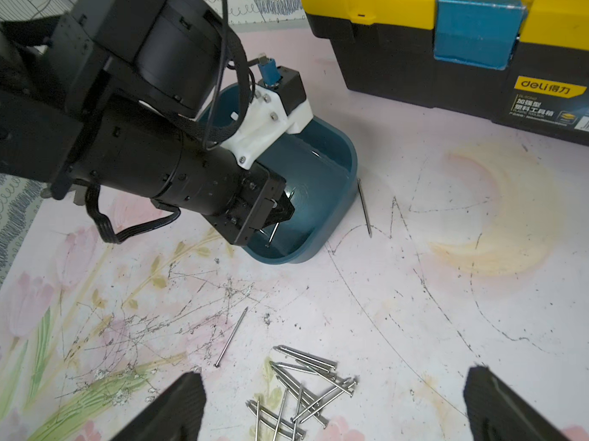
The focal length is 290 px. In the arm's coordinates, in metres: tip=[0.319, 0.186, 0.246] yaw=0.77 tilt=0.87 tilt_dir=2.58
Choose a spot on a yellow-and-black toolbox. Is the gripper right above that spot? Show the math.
Yellow-and-black toolbox: at (547, 16)
Where the gripper would land: (391, 355)
Offset right in the picture: about 0.135 m
Offset up in the picture: about 0.214 m
Picture right, in the arm's axes = (cos(yaw), sin(yaw)) = (cos(0.77), sin(0.77)) = (0.718, 0.696)
Picture up, in the arm's axes = (-sin(yaw), cos(yaw)) = (-0.696, 0.718)
Move = offset right * picture right + offset up * picture up = 0.135 * (0.718, 0.696) + 0.214 * (-0.696, 0.718) = (-0.052, 0.248) m
Target = tip + move = (0.319, 0.186) + (-0.052, 0.248) = (0.267, 0.434) m
Distance to move = sqrt((-0.052)^2 + 0.248^2) = 0.253 m
Lined up (within 0.02 m)? 0.253 >= 0.02, so no
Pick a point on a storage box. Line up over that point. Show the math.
Storage box: at (342, 202)
Where the gripper would land: (391, 355)
Offset right in the picture: about -0.038 m
Offset up in the picture: about 0.143 m
Picture right, in the arm's axes = (cos(yaw), sin(yaw)) = (cos(0.77), sin(0.77)) = (0.718, 0.696)
Picture up, in the arm's axes = (-sin(yaw), cos(yaw)) = (-0.696, 0.718)
Move = offset right * picture right + offset up * picture up = -0.038 * (0.718, 0.696) + 0.143 * (-0.696, 0.718) = (-0.127, 0.076) m
Target = tip + move = (0.319, 0.186) + (-0.127, 0.076) = (0.192, 0.262) m
Distance to move = sqrt((-0.127)^2 + 0.076^2) = 0.148 m
Lined up before the move (within 0.02 m)? 0.148 >= 0.02, so no
